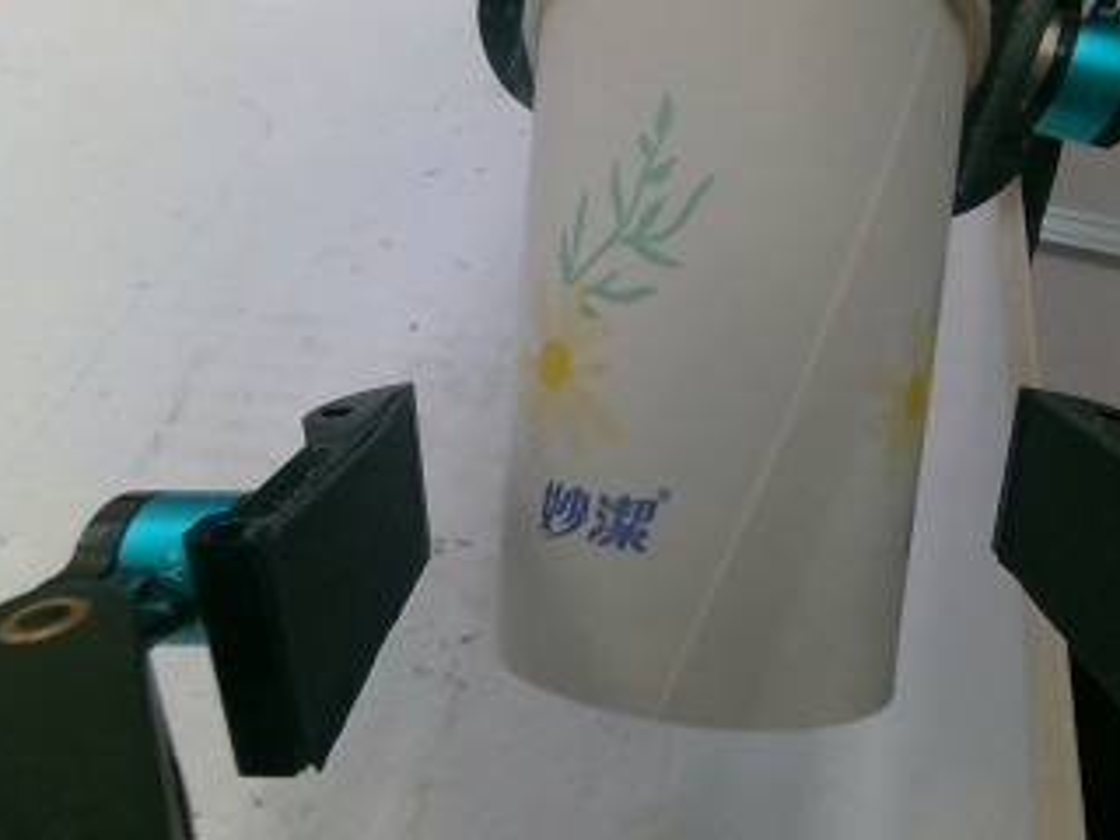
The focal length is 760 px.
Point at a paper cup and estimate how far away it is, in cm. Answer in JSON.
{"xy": [743, 155], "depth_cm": 8.5}
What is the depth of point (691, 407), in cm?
8.8
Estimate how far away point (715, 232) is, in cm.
8.6
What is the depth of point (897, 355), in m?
0.092
